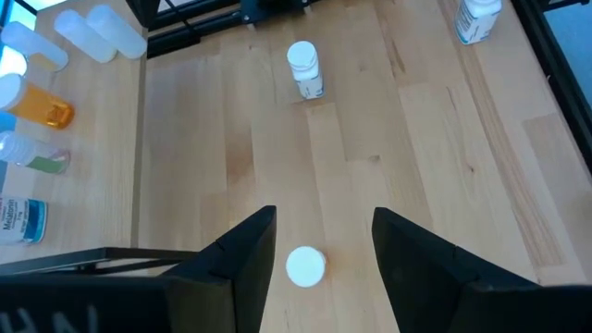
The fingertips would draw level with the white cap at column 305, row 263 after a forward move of 190 millimeters.
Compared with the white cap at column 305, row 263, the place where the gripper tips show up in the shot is higher.
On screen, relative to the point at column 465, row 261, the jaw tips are higher.
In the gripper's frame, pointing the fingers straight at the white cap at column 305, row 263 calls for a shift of 3 millimeters to the left and 163 millimeters down.
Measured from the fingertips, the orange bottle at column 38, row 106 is 414 millimeters away.
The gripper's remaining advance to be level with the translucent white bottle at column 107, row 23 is 278 millimeters.
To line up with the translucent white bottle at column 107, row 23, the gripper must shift left.
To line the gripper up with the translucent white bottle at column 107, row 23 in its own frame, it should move 230 millimeters to the left and 97 millimeters up.
